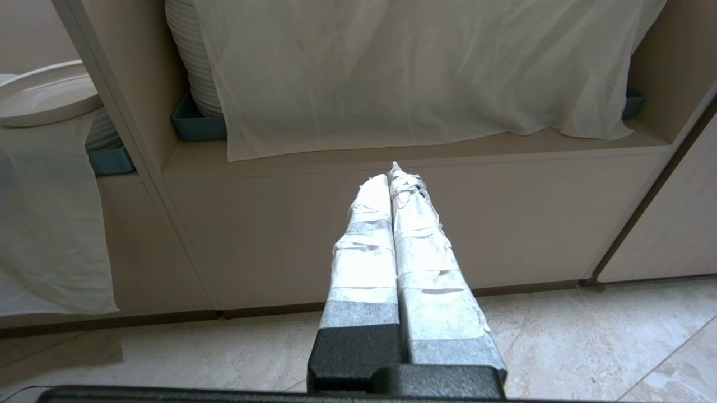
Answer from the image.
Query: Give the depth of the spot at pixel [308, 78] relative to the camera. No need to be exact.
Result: 55 cm
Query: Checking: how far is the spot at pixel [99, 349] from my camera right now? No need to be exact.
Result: 76 cm
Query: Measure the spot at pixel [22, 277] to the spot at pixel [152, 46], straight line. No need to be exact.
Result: 43 cm
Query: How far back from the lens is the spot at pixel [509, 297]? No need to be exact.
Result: 83 cm
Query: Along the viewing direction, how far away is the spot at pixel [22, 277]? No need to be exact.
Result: 58 cm
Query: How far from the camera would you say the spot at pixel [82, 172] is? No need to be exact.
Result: 51 cm
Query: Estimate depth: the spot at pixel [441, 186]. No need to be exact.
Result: 60 cm
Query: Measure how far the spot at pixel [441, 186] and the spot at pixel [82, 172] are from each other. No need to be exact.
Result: 54 cm
